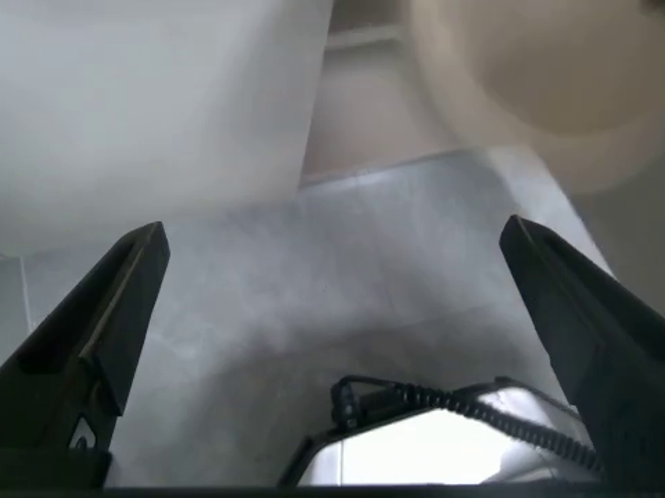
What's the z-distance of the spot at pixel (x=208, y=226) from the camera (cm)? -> 70.3
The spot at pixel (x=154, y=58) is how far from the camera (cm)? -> 27.5
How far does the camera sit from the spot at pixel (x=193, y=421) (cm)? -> 64.2
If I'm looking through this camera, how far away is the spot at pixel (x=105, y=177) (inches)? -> 16.1
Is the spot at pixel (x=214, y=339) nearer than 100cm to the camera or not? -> yes
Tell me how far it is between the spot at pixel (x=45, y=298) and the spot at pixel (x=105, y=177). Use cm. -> 34.2
